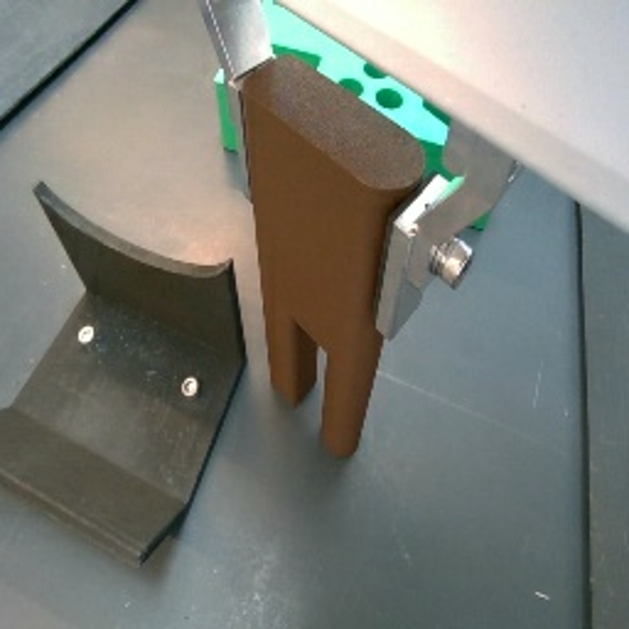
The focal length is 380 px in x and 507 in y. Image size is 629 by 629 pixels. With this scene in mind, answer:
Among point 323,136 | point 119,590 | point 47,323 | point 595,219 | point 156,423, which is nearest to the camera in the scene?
point 323,136

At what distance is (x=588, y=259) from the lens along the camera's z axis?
0.923ft

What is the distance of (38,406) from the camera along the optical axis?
8.86 inches

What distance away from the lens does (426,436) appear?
23.2cm

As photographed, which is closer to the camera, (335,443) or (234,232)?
(335,443)

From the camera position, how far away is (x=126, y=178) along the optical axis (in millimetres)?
322

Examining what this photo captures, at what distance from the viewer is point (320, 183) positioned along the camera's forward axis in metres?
0.119

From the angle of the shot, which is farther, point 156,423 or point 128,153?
point 128,153

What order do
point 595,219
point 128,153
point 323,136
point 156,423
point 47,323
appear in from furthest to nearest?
point 128,153
point 595,219
point 47,323
point 156,423
point 323,136

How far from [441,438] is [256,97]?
18.2cm

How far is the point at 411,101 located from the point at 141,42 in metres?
0.306

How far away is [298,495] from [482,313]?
162 mm

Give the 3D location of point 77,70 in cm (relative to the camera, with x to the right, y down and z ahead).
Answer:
(-23.6, -18.8, 39.0)

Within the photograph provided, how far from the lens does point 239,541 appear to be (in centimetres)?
20.4

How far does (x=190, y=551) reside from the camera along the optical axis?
20.1 centimetres

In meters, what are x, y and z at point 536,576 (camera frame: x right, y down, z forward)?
(0.121, 0.104, 0.200)

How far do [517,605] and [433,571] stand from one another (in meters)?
0.043

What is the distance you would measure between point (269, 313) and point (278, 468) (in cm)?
7.2

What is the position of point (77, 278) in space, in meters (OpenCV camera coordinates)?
(-0.166, -0.019, 0.275)

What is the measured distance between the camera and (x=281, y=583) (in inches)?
7.70

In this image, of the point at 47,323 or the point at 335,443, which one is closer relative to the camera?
the point at 335,443

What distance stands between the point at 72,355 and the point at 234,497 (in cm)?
12.5

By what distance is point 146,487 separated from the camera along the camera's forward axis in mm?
205
